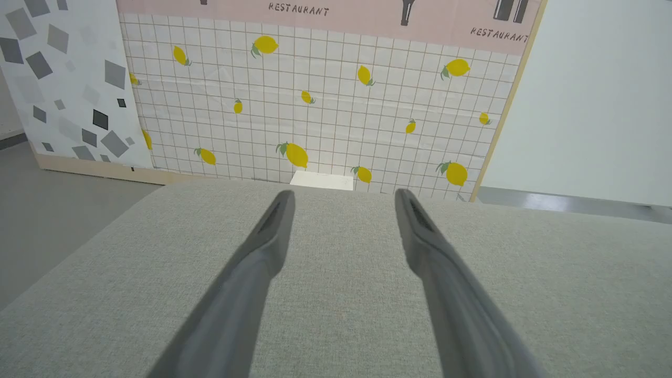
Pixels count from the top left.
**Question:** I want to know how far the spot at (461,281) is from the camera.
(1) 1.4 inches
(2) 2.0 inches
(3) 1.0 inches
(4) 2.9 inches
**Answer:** (4)

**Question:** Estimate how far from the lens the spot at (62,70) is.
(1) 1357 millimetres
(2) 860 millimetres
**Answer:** (2)

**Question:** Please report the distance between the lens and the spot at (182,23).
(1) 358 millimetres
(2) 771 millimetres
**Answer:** (2)

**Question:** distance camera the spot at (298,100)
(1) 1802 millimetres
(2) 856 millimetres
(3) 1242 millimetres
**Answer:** (2)

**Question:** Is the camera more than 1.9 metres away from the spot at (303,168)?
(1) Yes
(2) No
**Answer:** (2)

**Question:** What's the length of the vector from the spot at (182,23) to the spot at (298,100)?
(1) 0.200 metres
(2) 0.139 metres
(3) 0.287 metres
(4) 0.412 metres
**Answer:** (4)

